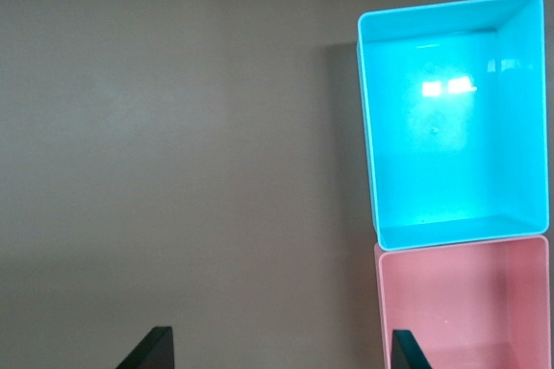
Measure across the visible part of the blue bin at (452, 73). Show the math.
Real span ≈ 32.2 cm
Edges: (447, 2), (470, 241)
Apparent span = √((470 - 447)² + (241 - 2)²) = 240 px
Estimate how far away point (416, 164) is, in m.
0.608
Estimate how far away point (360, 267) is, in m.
0.629
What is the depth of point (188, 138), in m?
0.603
